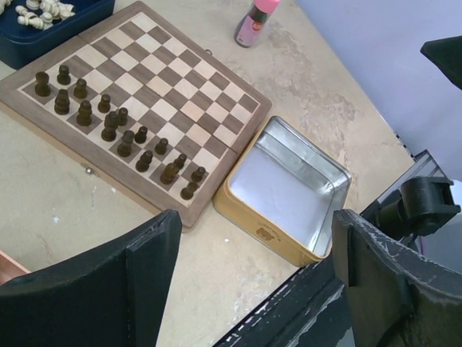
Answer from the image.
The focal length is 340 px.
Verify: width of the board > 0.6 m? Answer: No.
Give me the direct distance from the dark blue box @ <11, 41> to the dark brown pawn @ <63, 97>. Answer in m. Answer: About 0.090 m.
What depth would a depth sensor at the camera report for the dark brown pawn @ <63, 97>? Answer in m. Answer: About 0.407 m.
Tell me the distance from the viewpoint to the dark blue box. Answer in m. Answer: About 0.405 m.
